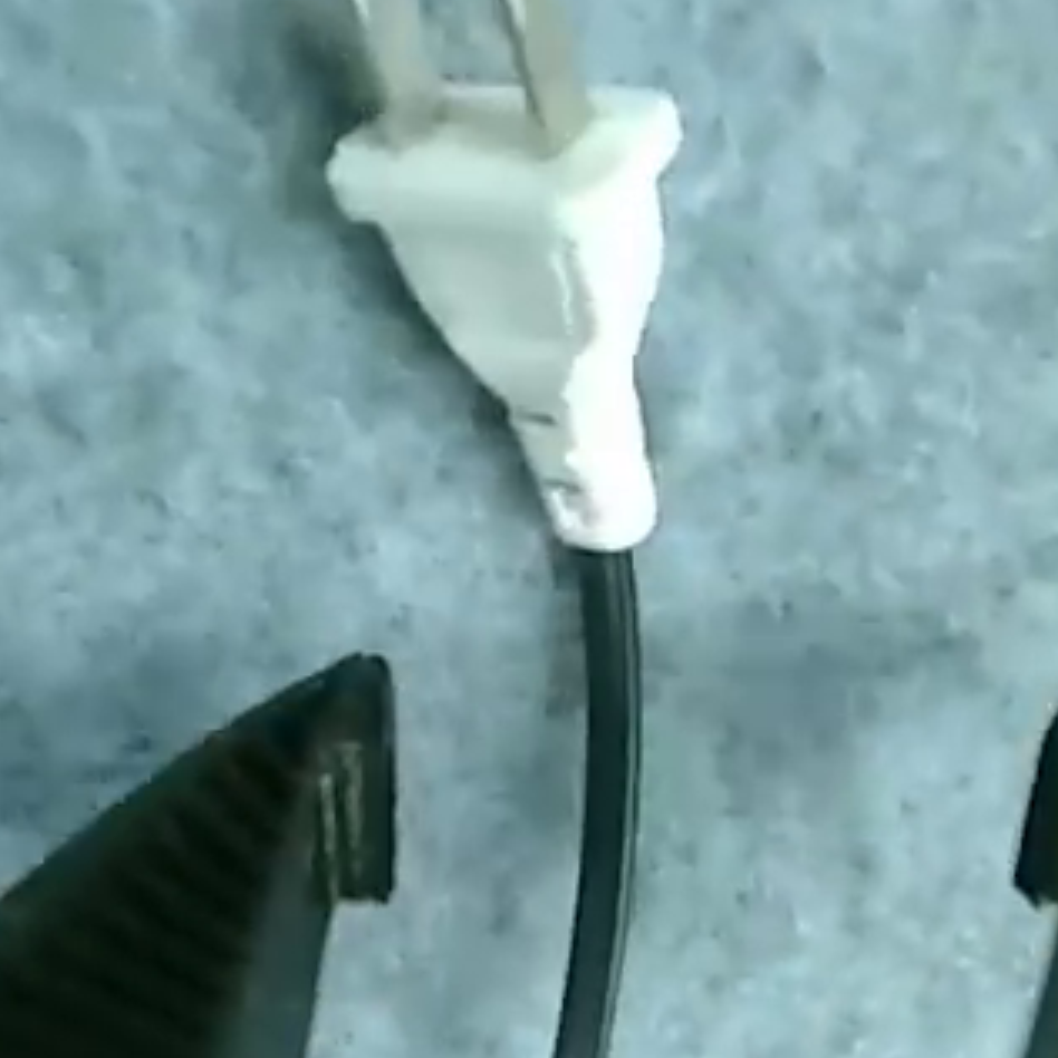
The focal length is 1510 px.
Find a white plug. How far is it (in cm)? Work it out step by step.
Location: (513, 192)
Edge pixels: (382, 232), (660, 249)
Size in the image = √((660 - 382)² + (249 - 232)²) = 279 px
Real size ≈ 2.1 cm
Distance from the camera = focal length · real size / size in the image = 1510 · 2.1 / 279 = 11.4 cm
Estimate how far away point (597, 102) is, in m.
0.112
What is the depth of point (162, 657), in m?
0.137
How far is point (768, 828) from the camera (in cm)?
14.2
